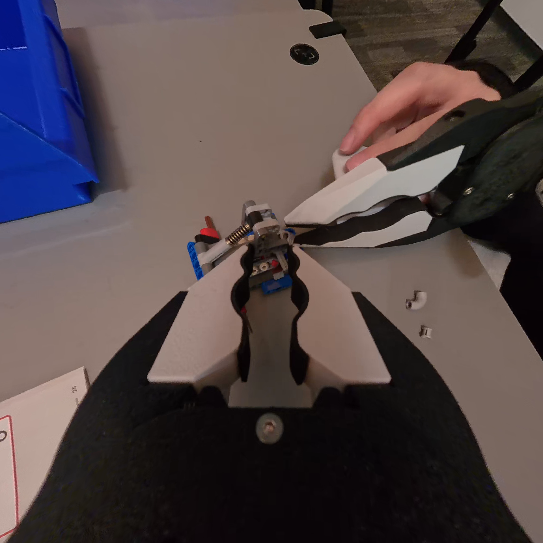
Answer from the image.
Figure out whether the spot at pixel <344, 280> or the spot at pixel <112, 514> is nearer the camera. Answer: the spot at pixel <112, 514>
Camera-to-spot at pixel <62, 64> range? Answer: 176 mm
What distance is there between the spot at pixel <133, 223> and the spot at pixel <62, 64>? Answer: 130 mm
